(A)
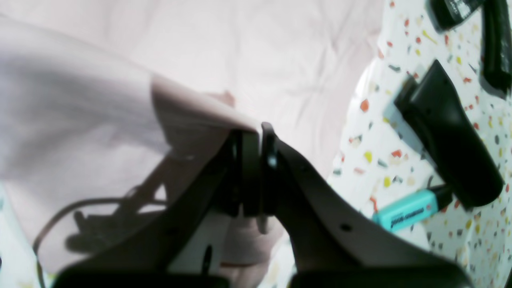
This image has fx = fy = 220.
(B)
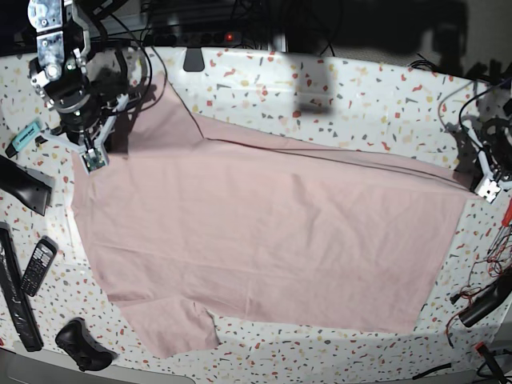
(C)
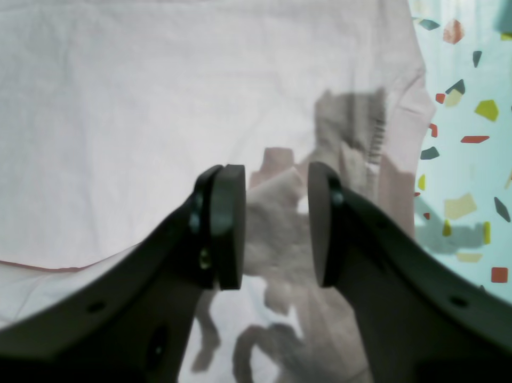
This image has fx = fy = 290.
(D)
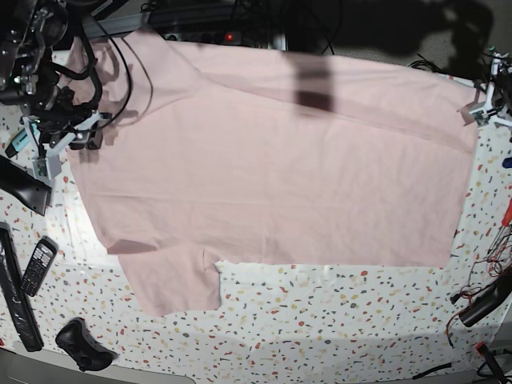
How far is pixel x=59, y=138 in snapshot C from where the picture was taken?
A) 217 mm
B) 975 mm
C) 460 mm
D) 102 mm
A

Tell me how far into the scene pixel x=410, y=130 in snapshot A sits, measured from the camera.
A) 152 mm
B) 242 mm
B

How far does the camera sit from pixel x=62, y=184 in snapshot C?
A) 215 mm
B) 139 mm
A

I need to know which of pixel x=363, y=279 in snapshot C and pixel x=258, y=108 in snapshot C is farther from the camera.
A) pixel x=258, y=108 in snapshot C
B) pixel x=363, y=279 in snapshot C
A

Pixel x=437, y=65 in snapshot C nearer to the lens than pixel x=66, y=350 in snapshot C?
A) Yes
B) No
B

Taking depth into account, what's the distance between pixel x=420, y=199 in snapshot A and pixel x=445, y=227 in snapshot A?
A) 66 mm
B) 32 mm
A

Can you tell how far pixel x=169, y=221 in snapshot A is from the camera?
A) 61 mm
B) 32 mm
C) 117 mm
A

